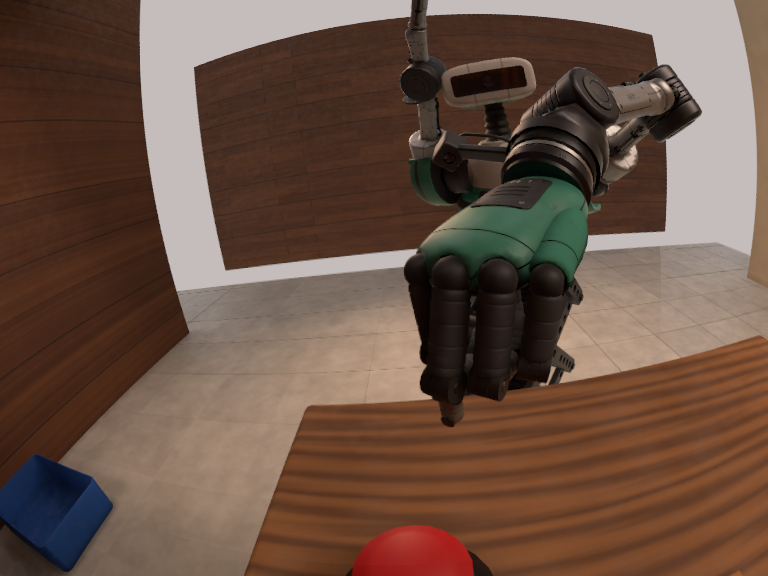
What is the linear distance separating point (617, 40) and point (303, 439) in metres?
6.005

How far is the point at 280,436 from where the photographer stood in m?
1.560

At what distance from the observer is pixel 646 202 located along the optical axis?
4245 millimetres

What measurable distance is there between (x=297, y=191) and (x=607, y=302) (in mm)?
3921

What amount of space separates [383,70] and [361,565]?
15.809ft

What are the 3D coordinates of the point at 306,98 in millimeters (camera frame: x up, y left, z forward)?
(2505, 1024, 4129)

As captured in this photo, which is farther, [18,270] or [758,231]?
[758,231]

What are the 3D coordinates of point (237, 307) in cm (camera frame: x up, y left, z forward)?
(-19.9, 149.5, 338.8)

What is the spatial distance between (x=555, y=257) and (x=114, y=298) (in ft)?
8.893

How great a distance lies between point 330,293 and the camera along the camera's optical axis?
3.451 m

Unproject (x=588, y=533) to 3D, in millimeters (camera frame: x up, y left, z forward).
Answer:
(-205, -171, 210)

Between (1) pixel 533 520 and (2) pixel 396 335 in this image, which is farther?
(2) pixel 396 335

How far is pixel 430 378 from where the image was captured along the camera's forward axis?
0.153 m

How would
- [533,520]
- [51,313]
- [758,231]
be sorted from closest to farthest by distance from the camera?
[533,520], [51,313], [758,231]

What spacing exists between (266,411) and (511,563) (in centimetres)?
177.6

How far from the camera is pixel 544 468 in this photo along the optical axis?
0.292 metres

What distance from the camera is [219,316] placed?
3203mm

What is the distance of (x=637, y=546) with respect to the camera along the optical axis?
0.588ft

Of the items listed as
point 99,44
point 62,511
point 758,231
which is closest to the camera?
point 62,511

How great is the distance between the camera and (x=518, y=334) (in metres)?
0.162

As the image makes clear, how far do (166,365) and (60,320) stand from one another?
97.1 cm

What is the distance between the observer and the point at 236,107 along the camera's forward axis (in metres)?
4.189

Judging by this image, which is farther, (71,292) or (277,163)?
(277,163)
